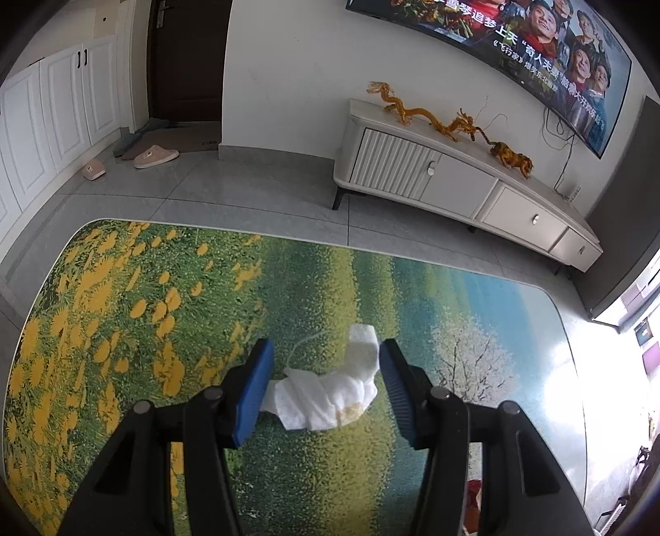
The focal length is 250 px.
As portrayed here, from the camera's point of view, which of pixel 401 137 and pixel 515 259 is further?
pixel 515 259

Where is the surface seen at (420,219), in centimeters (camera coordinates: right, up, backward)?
(44.0, 27.2, -110.5)

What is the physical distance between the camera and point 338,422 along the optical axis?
0.12m

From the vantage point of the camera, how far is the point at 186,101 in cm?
131.6

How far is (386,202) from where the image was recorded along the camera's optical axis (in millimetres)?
1127

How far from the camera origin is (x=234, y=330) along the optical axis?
0.15 meters

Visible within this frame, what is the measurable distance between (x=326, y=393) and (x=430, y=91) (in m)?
1.13

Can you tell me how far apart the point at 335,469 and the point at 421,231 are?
107.1 centimetres

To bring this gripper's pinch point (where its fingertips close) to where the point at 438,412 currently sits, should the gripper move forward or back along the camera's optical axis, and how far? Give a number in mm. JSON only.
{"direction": "back", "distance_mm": 62}

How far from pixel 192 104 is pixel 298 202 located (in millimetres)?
1340

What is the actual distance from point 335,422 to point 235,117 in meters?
1.27

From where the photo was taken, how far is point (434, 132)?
31.40 inches

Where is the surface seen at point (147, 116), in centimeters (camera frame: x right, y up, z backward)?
(-143.0, 128.6, -133.4)

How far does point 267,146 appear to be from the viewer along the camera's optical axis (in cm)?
109.3

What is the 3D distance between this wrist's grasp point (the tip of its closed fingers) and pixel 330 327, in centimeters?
3.5

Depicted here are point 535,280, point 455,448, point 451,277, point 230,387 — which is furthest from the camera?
point 535,280

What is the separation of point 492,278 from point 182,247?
296 mm

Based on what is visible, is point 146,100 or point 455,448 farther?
point 146,100

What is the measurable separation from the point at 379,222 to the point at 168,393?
100.3 cm

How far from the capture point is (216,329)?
14.8cm

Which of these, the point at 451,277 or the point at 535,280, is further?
the point at 535,280

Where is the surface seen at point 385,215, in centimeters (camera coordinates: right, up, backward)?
(25.8, 27.0, -106.1)

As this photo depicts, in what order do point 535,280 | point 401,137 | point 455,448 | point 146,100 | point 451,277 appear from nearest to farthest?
point 455,448
point 451,277
point 401,137
point 535,280
point 146,100

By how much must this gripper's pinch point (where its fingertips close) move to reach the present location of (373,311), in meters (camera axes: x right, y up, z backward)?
(0.034, 0.011, -0.048)

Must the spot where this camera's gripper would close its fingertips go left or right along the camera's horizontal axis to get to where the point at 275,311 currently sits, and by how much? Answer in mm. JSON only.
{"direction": "left", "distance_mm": 34}

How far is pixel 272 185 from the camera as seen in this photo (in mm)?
1048

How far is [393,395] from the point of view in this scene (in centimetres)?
9.5
